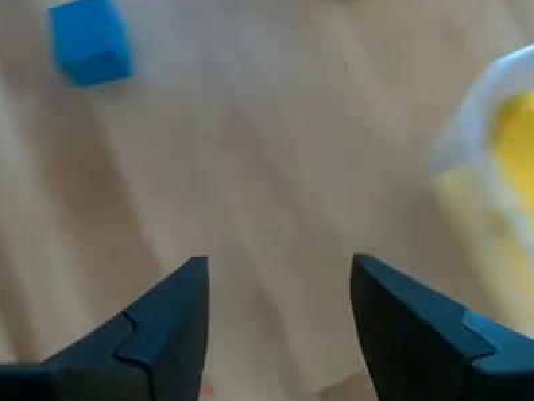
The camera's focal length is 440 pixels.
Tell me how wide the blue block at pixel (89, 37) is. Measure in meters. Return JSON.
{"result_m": 0.035}
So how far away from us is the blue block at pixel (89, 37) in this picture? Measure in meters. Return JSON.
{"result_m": 0.209}
